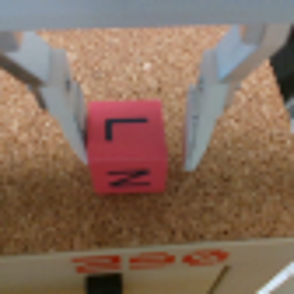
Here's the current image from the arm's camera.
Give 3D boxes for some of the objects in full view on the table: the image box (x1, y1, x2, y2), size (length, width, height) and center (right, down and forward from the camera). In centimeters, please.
1. red letter cube: [88, 102, 168, 192]; [4.3, 3.8, 2.4]; [-1.0, 0.1, 18.8] cm

